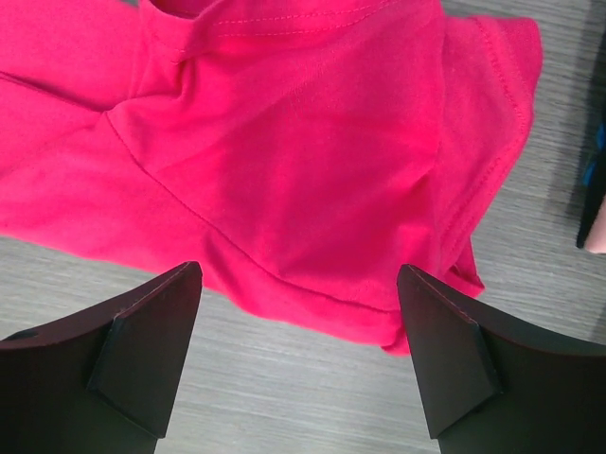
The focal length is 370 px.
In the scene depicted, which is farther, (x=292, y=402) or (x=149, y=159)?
(x=292, y=402)

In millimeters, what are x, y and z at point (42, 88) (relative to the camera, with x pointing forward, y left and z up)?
(194, 139, 73)

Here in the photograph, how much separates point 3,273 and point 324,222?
21.0cm

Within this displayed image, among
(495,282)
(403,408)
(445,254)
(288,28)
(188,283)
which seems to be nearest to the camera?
(188,283)

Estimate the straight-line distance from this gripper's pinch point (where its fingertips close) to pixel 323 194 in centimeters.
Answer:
5.6

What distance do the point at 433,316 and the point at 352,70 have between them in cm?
12.4

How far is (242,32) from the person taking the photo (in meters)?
0.172

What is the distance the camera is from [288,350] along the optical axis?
0.799ft

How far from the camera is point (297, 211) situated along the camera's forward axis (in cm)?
19.2

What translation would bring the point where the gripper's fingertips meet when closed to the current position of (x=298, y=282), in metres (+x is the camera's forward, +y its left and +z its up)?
(0.036, 0.000, -0.010)

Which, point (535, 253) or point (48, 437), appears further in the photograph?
point (535, 253)

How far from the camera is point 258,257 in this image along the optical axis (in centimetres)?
19.1

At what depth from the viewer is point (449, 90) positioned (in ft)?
0.612

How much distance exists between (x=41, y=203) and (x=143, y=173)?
0.210 ft

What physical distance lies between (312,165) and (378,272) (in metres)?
0.064

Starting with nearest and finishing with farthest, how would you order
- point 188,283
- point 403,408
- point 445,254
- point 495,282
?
point 188,283 → point 445,254 → point 495,282 → point 403,408

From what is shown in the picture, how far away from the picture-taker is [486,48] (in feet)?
0.579

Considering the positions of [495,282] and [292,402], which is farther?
[292,402]

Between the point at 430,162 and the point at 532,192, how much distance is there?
7.1 cm

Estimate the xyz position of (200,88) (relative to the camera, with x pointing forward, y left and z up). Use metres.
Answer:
(0.182, 0.051, 0.068)

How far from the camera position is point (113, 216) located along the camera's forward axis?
199mm

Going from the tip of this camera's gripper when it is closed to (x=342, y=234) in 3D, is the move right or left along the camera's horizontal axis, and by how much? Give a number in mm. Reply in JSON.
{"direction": "right", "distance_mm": 22}

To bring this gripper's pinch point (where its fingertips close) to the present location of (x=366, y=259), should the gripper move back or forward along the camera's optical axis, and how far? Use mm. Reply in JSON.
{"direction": "forward", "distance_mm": 36}

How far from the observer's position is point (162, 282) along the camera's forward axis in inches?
4.61

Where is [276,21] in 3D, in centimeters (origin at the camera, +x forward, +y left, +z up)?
(17.2, 1.3, 9.6)

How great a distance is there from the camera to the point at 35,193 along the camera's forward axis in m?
0.201

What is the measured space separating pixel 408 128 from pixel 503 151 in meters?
0.053
